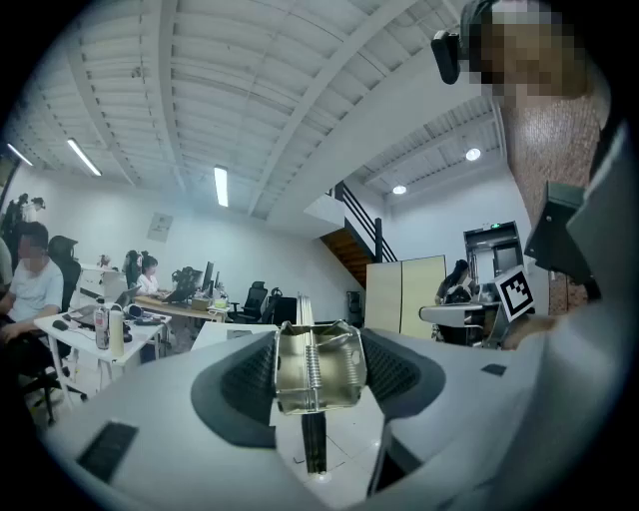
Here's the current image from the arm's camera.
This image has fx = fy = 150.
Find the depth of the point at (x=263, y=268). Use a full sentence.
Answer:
The point at (x=263, y=268) has a depth from the camera of 4.67 metres.
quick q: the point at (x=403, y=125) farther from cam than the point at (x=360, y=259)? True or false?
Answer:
false
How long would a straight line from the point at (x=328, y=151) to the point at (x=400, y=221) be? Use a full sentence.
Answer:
From the point at (x=328, y=151) to the point at (x=400, y=221) it is 7.99 metres.
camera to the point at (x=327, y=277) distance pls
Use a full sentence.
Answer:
The range from the camera to the point at (x=327, y=277) is 6.10 metres.
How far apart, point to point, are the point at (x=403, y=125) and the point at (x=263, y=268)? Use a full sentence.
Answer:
The 3D distance between the point at (x=403, y=125) and the point at (x=263, y=268) comes to 4.82 metres.
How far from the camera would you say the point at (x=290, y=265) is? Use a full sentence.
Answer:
Relative to the camera, the point at (x=290, y=265) sits at a depth of 5.25 metres.
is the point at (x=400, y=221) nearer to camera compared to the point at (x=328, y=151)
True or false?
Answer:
false
